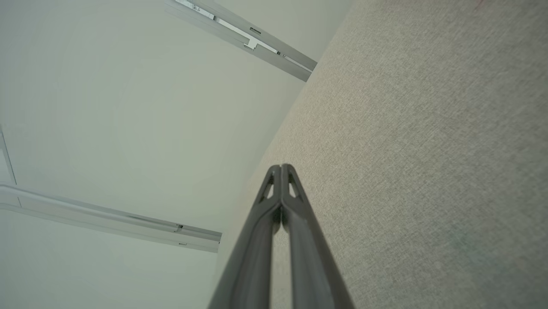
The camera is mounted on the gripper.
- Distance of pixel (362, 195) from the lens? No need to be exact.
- 20 cm
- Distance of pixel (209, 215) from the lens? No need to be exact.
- 114 cm
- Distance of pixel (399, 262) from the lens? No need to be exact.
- 15 cm
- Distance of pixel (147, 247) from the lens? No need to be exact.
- 99 cm
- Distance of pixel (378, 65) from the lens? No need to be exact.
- 23 cm
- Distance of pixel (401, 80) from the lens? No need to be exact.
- 19 cm
